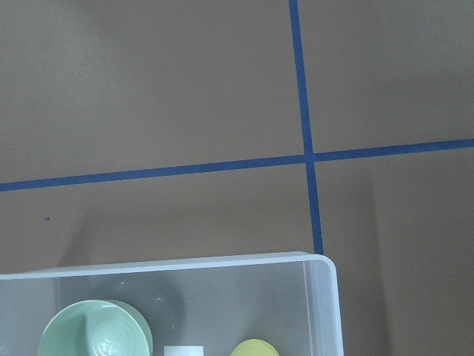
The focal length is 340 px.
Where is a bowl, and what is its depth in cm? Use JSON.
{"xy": [92, 334], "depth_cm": 40.0}
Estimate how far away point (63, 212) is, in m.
0.416
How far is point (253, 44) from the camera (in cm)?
41.4
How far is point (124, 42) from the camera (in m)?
0.428
